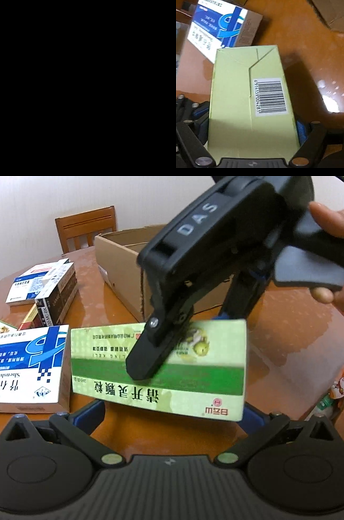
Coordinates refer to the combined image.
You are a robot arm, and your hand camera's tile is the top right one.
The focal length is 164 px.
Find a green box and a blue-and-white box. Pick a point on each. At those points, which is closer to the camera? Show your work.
Green box: pixel (251, 101), depth ~ 12.7 cm
Blue-and-white box: pixel (223, 26), depth ~ 23.3 cm
Comparison: 12.7 < 23.3
Answer: green box
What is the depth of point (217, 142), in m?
0.107
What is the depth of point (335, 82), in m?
0.166
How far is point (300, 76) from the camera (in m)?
0.196
